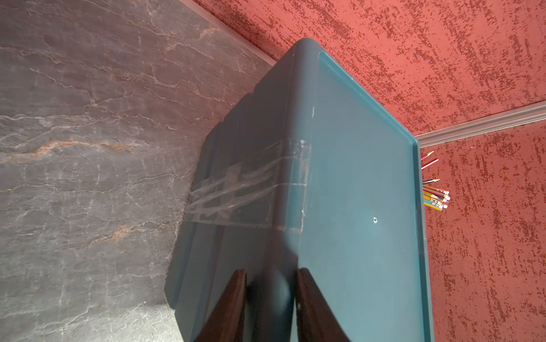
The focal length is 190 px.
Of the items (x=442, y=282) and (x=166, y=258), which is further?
(x=442, y=282)

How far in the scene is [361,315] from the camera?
0.400 ft

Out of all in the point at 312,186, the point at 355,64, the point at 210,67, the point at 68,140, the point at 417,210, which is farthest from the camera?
the point at 355,64

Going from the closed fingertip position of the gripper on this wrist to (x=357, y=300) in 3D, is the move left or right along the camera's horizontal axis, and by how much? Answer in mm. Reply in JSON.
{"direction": "right", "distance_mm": 55}

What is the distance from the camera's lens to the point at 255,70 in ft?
1.278

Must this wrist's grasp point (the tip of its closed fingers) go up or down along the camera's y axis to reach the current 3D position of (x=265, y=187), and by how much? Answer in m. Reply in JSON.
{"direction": "up", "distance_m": 0.041}

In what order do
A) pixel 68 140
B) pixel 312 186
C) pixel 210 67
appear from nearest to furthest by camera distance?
pixel 312 186 < pixel 68 140 < pixel 210 67

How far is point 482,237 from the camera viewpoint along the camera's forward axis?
1.685 ft

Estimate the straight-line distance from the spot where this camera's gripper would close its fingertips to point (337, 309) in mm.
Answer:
48

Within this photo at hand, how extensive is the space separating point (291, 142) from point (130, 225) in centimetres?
24.0

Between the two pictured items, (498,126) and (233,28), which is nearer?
(233,28)

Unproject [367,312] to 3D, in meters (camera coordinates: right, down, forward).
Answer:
(0.064, 0.088, 0.126)

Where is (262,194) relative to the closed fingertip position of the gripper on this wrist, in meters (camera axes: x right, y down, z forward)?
(-0.005, -0.037, 0.014)

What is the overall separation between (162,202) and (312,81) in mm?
241

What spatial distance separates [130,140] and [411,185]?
1.109 feet

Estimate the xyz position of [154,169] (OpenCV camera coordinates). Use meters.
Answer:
(-0.159, 0.000, 0.262)

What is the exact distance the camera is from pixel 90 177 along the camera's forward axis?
0.224m

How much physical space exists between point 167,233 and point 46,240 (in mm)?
111

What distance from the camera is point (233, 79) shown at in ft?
1.171

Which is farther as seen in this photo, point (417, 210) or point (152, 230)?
point (152, 230)

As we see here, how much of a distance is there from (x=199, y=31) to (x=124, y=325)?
41.1 centimetres

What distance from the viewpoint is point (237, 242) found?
0.117m

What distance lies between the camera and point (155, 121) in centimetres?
27.2

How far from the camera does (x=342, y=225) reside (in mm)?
124

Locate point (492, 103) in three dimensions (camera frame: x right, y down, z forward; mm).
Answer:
(574, -160, 495)

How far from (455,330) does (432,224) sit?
259mm

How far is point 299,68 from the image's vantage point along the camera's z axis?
124 millimetres
